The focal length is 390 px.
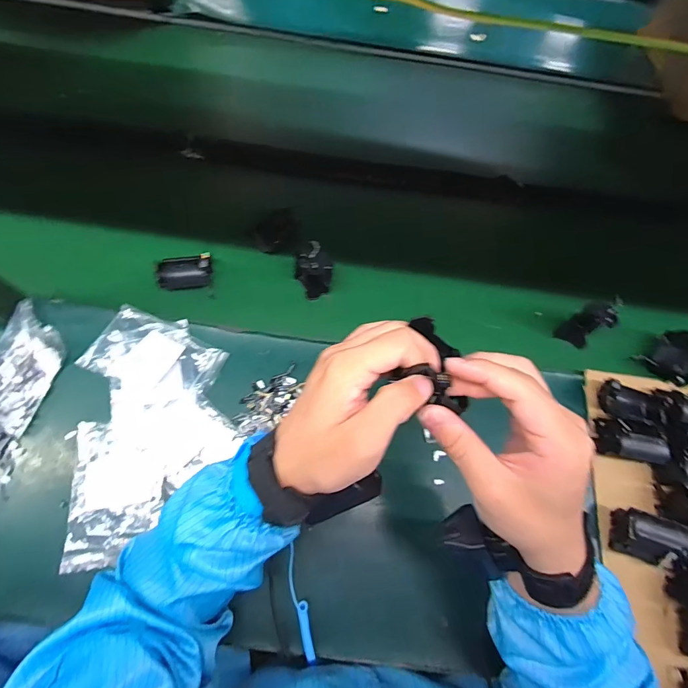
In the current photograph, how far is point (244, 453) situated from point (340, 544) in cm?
22.8

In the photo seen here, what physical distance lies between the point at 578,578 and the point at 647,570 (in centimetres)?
28.8

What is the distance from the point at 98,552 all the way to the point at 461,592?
39.1 centimetres

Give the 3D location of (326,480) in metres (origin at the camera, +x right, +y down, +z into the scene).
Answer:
(-0.010, 0.083, 0.242)

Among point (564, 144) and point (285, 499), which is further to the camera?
point (564, 144)

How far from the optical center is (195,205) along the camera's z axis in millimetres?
724

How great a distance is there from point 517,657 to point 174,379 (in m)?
0.440

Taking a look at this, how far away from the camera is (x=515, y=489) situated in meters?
0.232

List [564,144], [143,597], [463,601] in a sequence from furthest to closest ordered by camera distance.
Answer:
[564,144] > [463,601] > [143,597]

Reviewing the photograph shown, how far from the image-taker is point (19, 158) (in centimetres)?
53.2

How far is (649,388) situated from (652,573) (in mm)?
218

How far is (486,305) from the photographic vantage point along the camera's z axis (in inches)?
21.76

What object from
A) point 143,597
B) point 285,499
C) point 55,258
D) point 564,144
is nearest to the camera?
point 285,499

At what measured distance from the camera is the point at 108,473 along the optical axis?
0.450 metres

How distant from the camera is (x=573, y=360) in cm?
55.1

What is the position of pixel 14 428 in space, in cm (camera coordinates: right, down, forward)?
(-37.6, 9.6, 45.2)

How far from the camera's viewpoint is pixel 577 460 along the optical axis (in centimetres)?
22.1

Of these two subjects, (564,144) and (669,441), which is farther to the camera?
(564,144)

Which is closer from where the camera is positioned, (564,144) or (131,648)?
(131,648)

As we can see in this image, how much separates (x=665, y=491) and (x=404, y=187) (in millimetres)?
583

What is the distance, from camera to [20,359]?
0.473m

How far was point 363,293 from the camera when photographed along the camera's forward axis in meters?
0.584

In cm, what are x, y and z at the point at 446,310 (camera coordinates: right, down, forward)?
(15.0, -5.0, 57.3)
